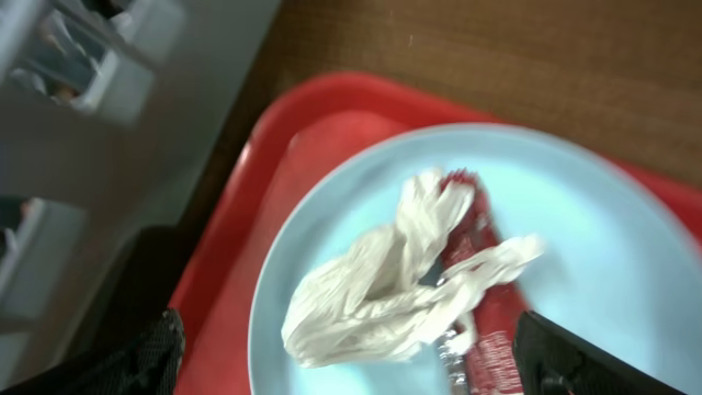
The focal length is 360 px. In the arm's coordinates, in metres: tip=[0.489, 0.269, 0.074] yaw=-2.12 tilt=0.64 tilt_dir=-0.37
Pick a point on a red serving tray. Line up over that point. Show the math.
Red serving tray: at (347, 110)
Spot straight below the gripper: (363, 307)
Gap right in the picture ≈ -0.010 m
Gap up in the picture ≈ 0.096 m
Picture right, in the arm's axes = (cos(yaw), sin(yaw)) = (cos(-2.12), sin(-2.12)) = (-0.522, -0.853)
Picture up, in the arm's axes = (-sin(yaw), cos(yaw)) = (0.853, -0.522)
Move = gap right * picture right + gap up * picture up = -0.010 * (-0.522, -0.853) + 0.096 * (0.853, -0.522) = (0.087, -0.042) m
Goal = tip + move = (0.489, 0.269) + (0.087, -0.042) = (0.576, 0.227) m
Length of the move = sqrt(0.087^2 + (-0.042)^2) = 0.097 m
Lined up to begin with (within 0.02 m)? 0.097 >= 0.02, so no
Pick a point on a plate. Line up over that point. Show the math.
Plate: at (612, 283)
Spot straight below the gripper: (363, 307)
Gap right in the picture ≈ 0.102 m
Gap up in the picture ≈ 0.010 m
Picture right, in the arm's axes = (cos(yaw), sin(yaw)) = (cos(-2.12), sin(-2.12)) = (-0.522, -0.853)
Picture up, in the arm's axes = (-sin(yaw), cos(yaw)) = (0.853, -0.522)
Move = gap right * picture right + gap up * picture up = 0.102 * (-0.522, -0.853) + 0.010 * (0.853, -0.522) = (-0.045, -0.092) m
Goal = tip + move = (0.489, 0.269) + (-0.045, -0.092) = (0.444, 0.177) m
Length of the move = sqrt((-0.045)^2 + (-0.092)^2) = 0.102 m
Lined up to begin with (within 0.02 m)? 0.102 >= 0.02, so no
